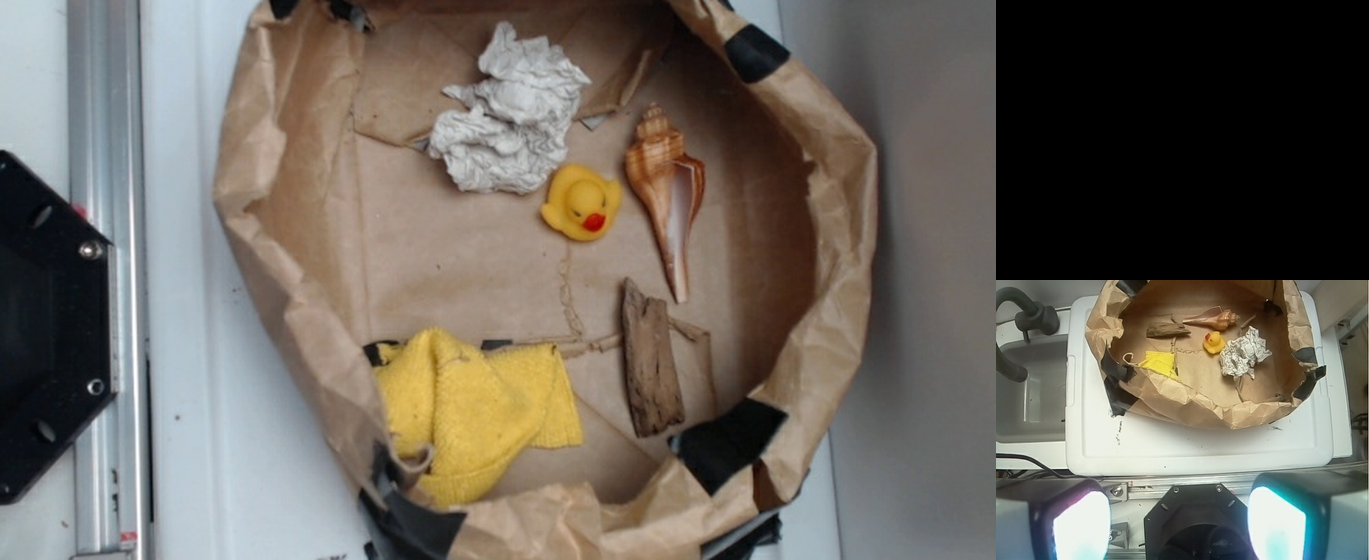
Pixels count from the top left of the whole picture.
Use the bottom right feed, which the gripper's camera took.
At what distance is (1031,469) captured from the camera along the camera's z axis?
1.004 feet

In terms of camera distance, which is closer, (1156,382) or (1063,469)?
(1156,382)

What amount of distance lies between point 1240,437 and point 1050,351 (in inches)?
13.79

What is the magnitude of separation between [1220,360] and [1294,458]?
0.188 m

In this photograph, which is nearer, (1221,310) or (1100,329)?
(1100,329)

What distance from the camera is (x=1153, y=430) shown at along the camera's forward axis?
29.2 cm

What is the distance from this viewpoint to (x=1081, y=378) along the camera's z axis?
0.977 feet

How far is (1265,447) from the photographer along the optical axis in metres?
0.285

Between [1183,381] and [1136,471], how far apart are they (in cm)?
15.4

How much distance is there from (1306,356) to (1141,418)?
0.729 ft

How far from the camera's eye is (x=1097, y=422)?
11.60 inches

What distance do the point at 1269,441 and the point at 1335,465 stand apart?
0.424 ft

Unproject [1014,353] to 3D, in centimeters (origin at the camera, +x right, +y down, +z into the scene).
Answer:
(-29.1, -12.7, 32.5)

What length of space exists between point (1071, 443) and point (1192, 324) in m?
0.268

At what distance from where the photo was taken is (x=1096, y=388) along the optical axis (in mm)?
298

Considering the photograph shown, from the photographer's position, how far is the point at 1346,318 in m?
0.252

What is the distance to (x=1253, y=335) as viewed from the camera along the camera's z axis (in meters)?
0.258

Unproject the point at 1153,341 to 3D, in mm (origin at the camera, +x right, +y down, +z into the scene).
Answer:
(-31, -130, 304)

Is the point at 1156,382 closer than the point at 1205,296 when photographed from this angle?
Yes

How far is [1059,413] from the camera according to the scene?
0.316m

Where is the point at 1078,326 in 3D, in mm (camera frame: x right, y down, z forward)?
(-154, -158, 303)
